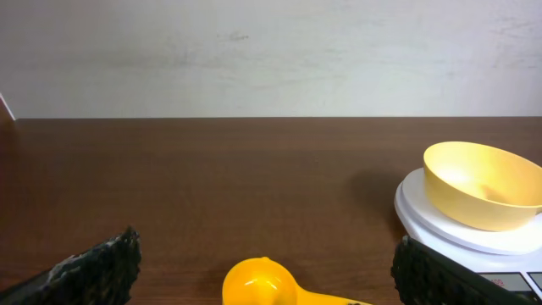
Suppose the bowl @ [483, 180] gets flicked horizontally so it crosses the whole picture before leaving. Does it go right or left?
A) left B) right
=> A
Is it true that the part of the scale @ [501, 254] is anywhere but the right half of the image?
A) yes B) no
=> B
